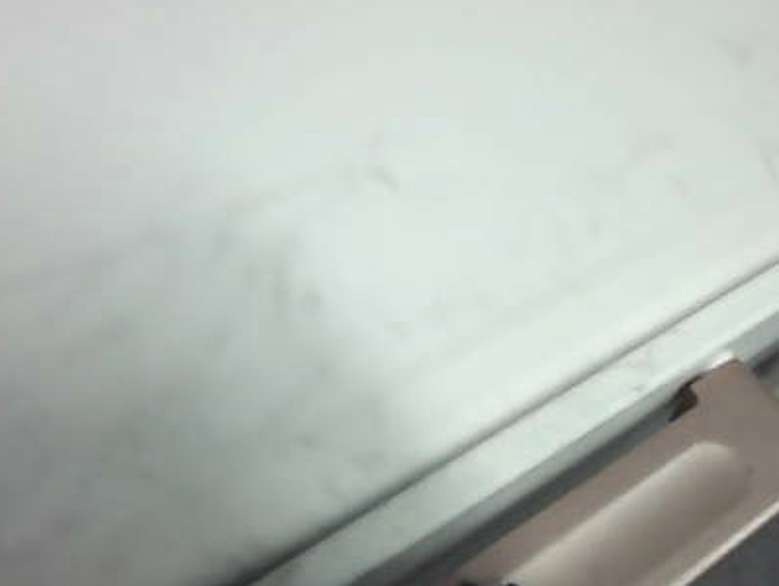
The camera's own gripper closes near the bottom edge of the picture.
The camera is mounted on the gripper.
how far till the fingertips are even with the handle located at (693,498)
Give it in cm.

0.9 cm

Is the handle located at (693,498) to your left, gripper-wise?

Nope

